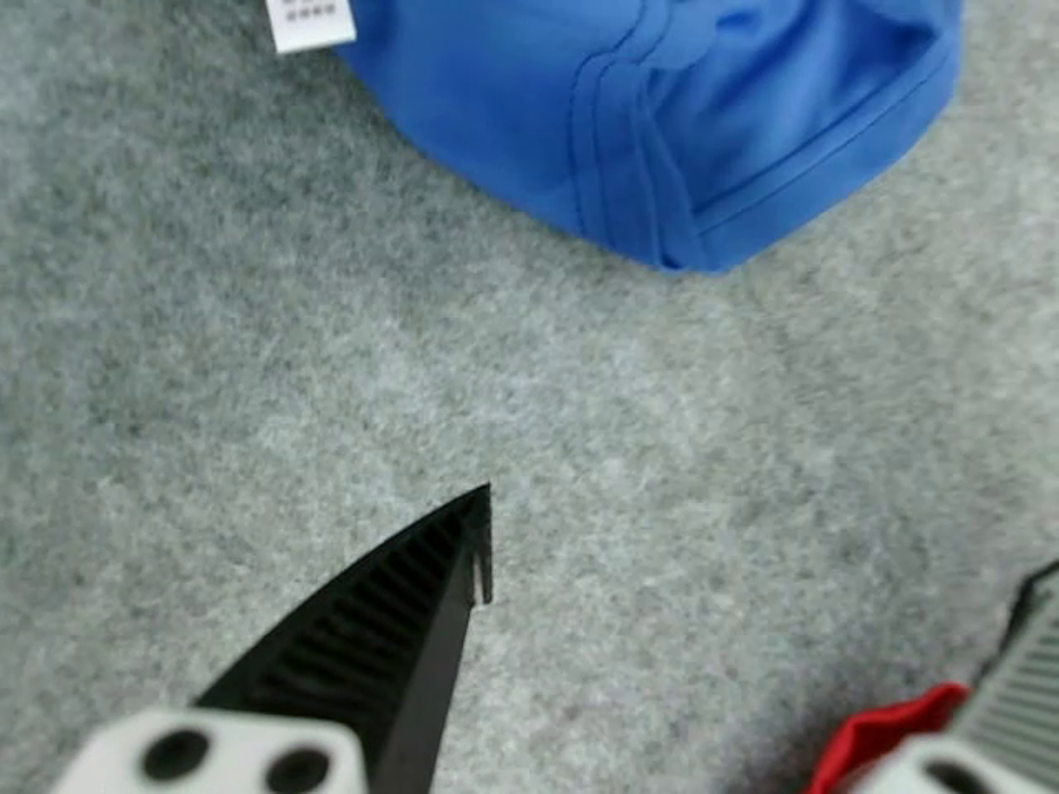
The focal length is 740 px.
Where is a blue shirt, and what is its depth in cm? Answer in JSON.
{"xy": [664, 100], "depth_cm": 17.9}
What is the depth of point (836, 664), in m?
0.189
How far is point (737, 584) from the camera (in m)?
0.184
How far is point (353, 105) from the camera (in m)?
0.167
